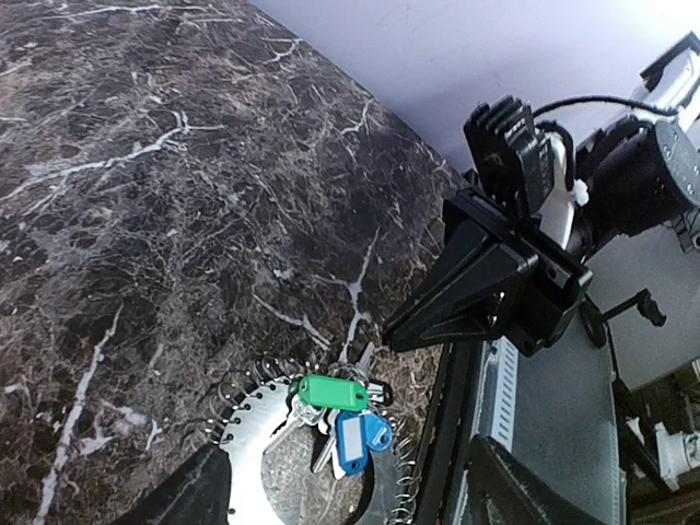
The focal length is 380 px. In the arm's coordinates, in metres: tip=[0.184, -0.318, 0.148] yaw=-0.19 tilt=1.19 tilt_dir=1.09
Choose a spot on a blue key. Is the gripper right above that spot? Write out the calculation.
Blue key: at (353, 456)
Where the gripper would land: (209, 484)
Error right in the image ≈ 0.094 m
Error up in the image ≈ 0.028 m
Image right, in the arm's axes = (cos(yaw), sin(yaw)) = (cos(-0.19), sin(-0.19)) = (0.982, -0.189)
Image up, in the arm's axes = (-sin(yaw), cos(yaw)) = (0.189, 0.982)
Move = error right * image right + error up * image up = 0.094 * (0.982, -0.189) + 0.028 * (0.189, 0.982) = (0.098, 0.010) m
New position = tip + move = (0.184, -0.318) + (0.098, 0.010) = (0.282, -0.308) m
Distance to move = sqrt(0.098^2 + 0.010^2) = 0.099 m
Lined up (within 0.02 m)? 0.099 >= 0.02, so no
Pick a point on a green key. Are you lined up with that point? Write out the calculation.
Green key: at (319, 391)
Where the gripper would land: (209, 484)
Error right in the image ≈ 0.058 m
Error up in the image ≈ 0.067 m
Image right, in the arm's axes = (cos(yaw), sin(yaw)) = (cos(-0.19), sin(-0.19)) = (0.982, -0.189)
Image up, in the arm's axes = (-sin(yaw), cos(yaw)) = (0.189, 0.982)
Move = error right * image right + error up * image up = 0.058 * (0.982, -0.189) + 0.067 * (0.189, 0.982) = (0.070, 0.055) m
New position = tip + move = (0.184, -0.318) + (0.070, 0.055) = (0.254, -0.263) m
Distance to move = sqrt(0.070^2 + 0.055^2) = 0.089 m
Lined up (within 0.02 m)? 0.089 >= 0.02, so no
